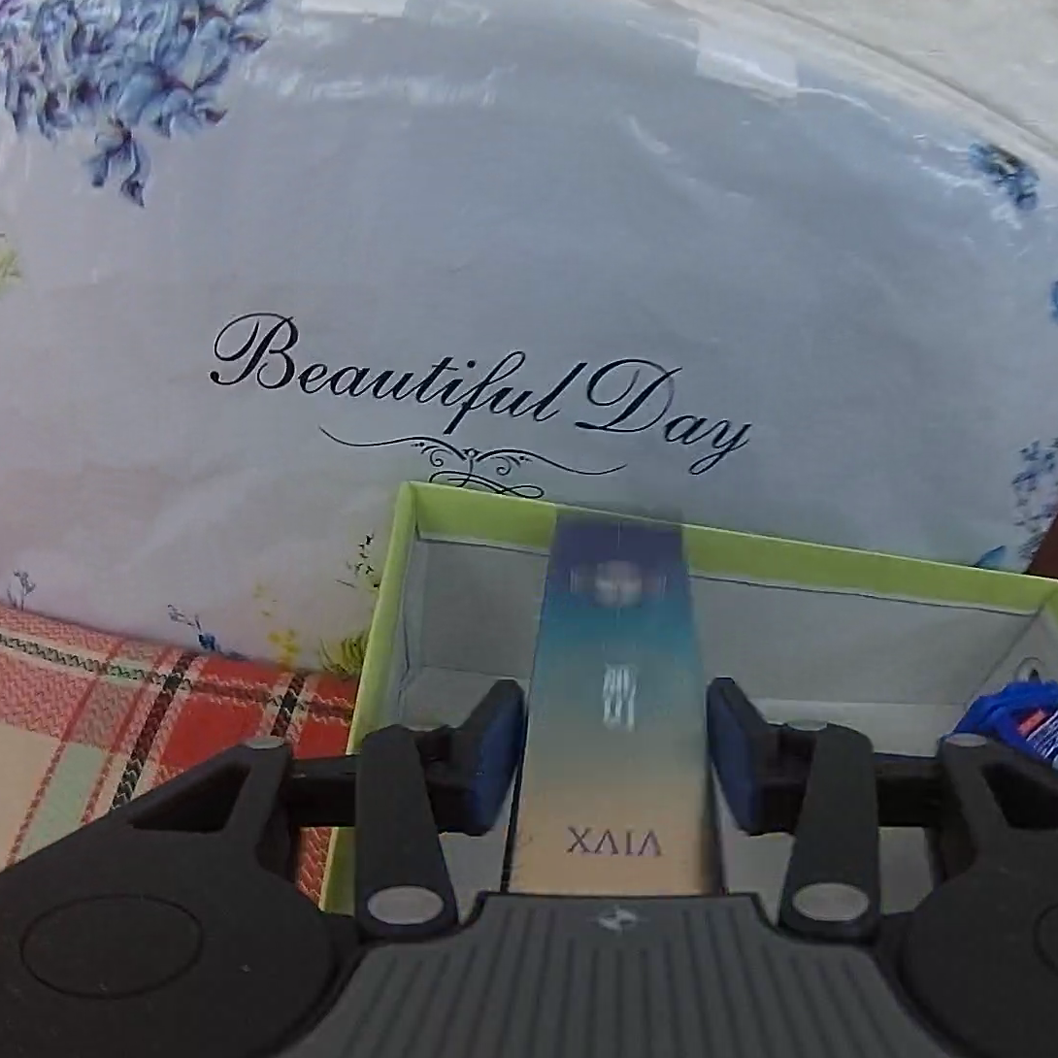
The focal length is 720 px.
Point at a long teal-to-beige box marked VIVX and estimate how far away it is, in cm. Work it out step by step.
Location: (618, 639)
Edges: (529, 700), (704, 714)
Span in the image = √((704 - 529)² + (714 - 700)²) = 176 px
True span ≈ 3.3 cm
Depth = focal length × true span / span in the image = 720 × 3.3 / 176 = 13.5 cm
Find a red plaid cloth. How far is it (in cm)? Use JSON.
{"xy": [45, 715], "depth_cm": 20.3}
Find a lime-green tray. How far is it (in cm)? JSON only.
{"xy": [821, 558], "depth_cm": 25.3}
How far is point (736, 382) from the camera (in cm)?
21.9
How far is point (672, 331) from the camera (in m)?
0.21
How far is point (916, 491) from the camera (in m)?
0.25
